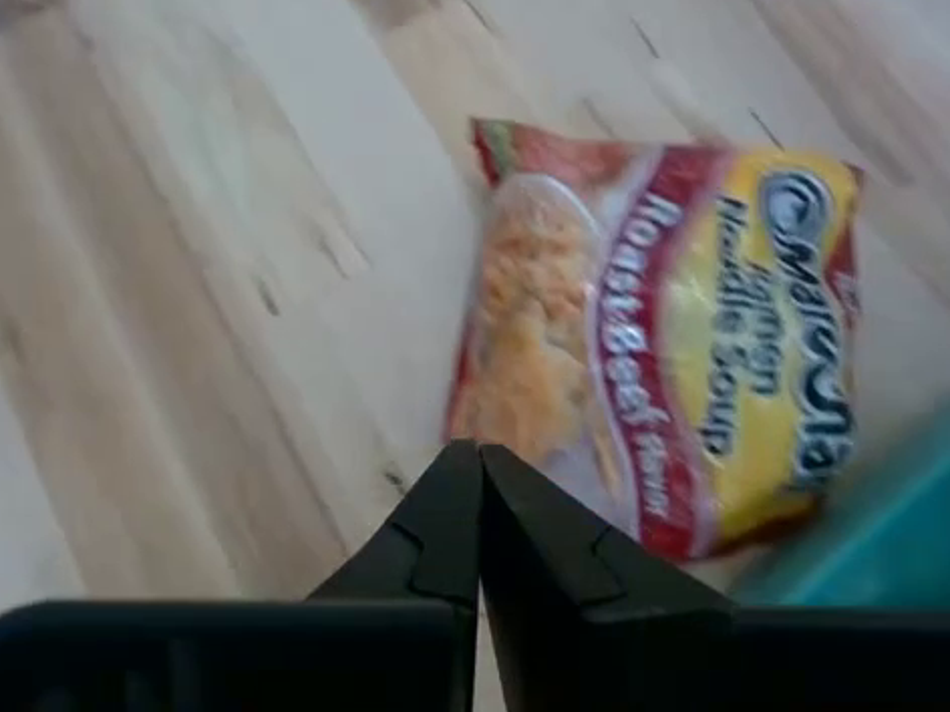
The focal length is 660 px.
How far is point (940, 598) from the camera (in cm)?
18.4
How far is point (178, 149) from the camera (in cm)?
24.1
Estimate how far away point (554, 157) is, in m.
0.183
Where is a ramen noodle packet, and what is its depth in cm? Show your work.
Location: (653, 375)
Edge pixels: (465, 329), (850, 363)
Apparent span = sqrt((850 - 465)**2 + (363 - 329)**2) = 386 px
True span ~ 9.8 cm
Depth = focal length * true span / apparent span = 660 * 9.8 / 386 = 16.8 cm
